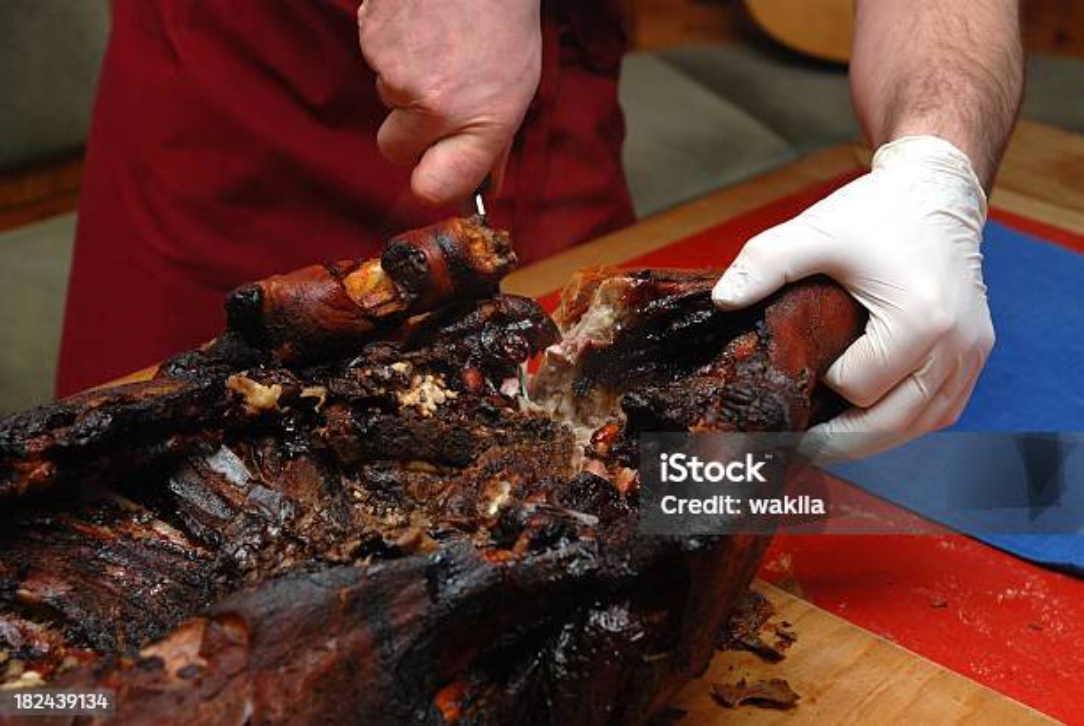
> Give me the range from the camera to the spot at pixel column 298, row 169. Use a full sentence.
The distance between the lens and the spot at pixel column 298, row 169 is 1.48 m.
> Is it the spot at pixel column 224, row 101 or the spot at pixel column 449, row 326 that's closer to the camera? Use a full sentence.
Of the spot at pixel column 224, row 101 and the spot at pixel column 449, row 326, nearest the camera position is the spot at pixel column 449, row 326.
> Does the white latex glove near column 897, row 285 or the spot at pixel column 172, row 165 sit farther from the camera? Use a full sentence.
From the camera's viewpoint, the farther of the white latex glove near column 897, row 285 and the spot at pixel column 172, row 165 is the spot at pixel column 172, row 165.
